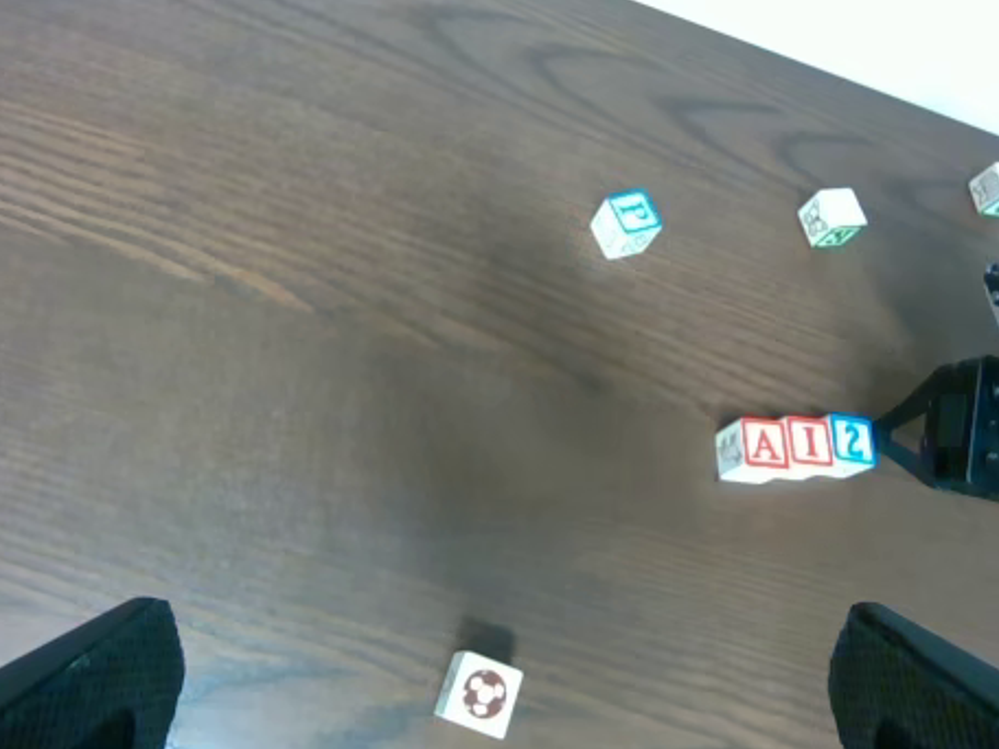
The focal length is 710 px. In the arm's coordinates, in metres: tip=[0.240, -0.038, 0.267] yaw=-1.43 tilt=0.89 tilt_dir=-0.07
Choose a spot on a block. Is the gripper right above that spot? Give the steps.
Block: at (483, 682)
Spot straight below the gripper: (347, 675)
Error right in the picture ≈ 0.059 m
Error up in the picture ≈ -0.002 m
Picture right, in the arm's axes = (cos(yaw), sin(yaw)) = (cos(-1.43), sin(-1.43)) = (0.140, -0.990)
Picture up, in the arm's axes = (-sin(yaw), cos(yaw)) = (0.990, 0.140)
Move = error right · picture right + error up · picture up = 0.059 · (0.140, -0.990) + (-0.002) · (0.990, 0.140) = (0.006, -0.059) m
Target = tip + move = (0.240, -0.038) + (0.006, -0.059) = (0.246, -0.097) m
Distance to move = √(0.006² + (-0.059)²) = 0.059 m
Lined up (within 0.02 m)? 0.059 ≥ 0.02, so no
